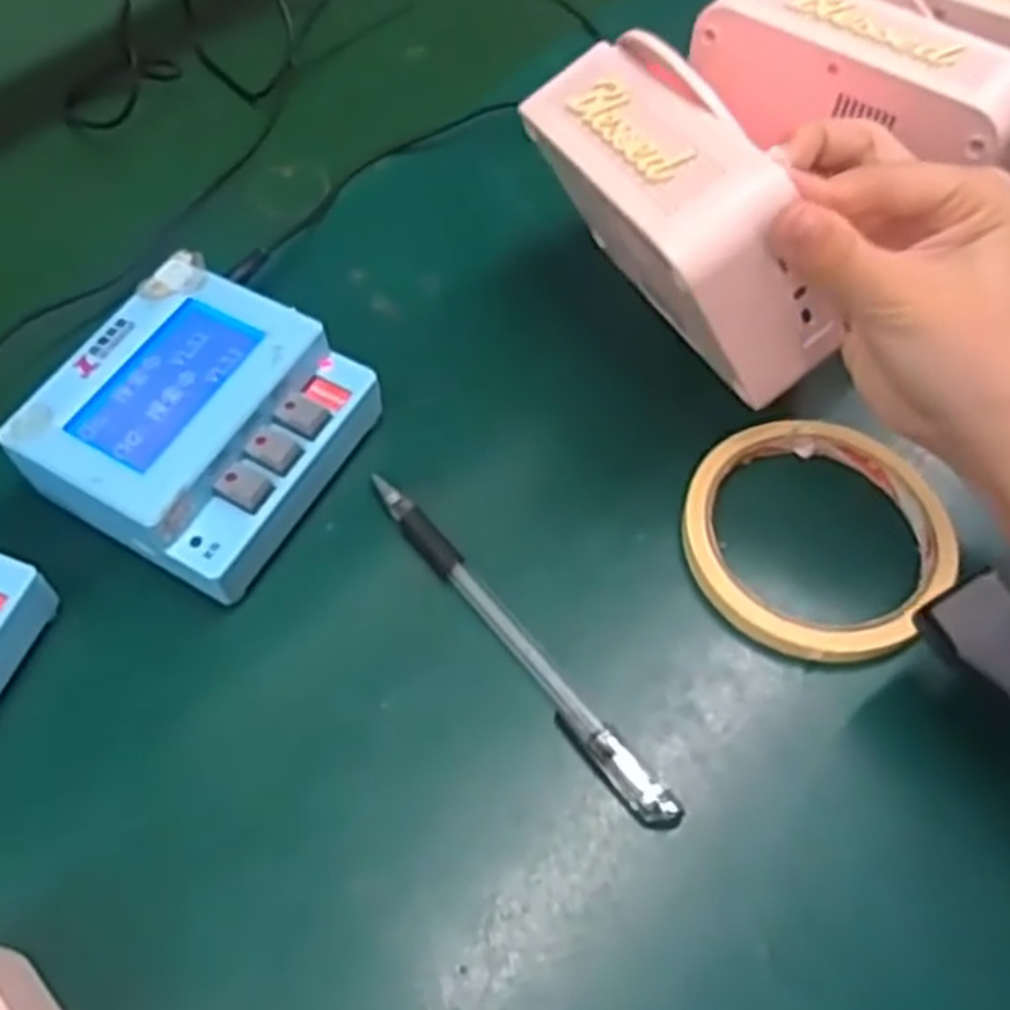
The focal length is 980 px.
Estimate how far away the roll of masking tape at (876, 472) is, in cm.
35.2
